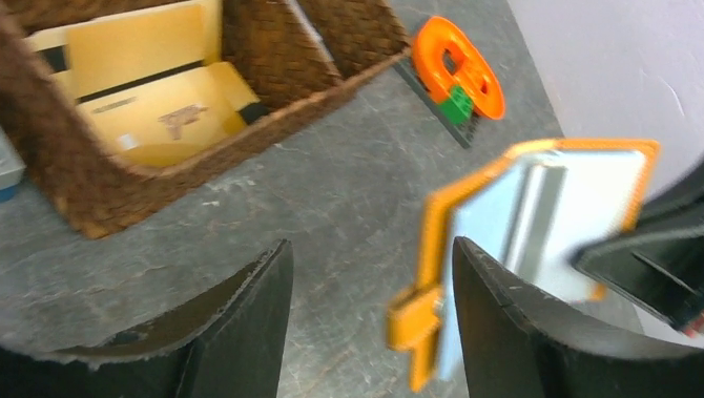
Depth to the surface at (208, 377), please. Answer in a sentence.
The surface at (208, 377) sits about 7.4 cm away.
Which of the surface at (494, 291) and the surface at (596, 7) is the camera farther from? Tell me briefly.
The surface at (596, 7), by depth.
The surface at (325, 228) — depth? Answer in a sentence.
I'd say 34.1 cm.
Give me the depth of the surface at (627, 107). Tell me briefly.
Roughly 70.3 cm.
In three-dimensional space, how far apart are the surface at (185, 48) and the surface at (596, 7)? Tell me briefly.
72.1 cm
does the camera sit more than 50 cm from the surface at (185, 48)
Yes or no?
no
